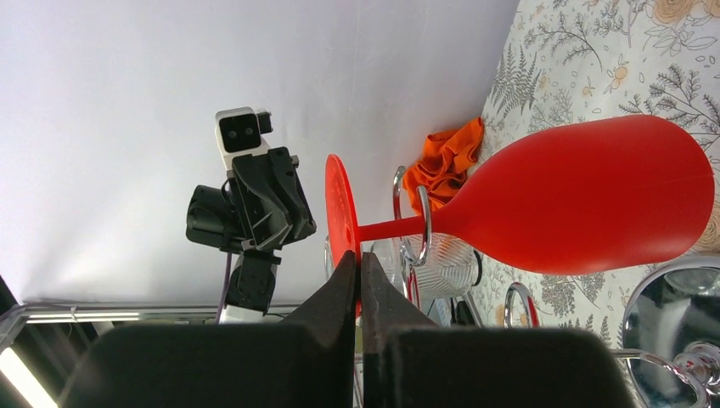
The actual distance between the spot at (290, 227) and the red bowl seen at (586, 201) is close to 233 mm.
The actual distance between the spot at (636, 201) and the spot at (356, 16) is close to 488 mm.
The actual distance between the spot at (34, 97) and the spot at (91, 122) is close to 79 mm.
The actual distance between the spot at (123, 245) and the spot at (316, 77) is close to 545 mm.
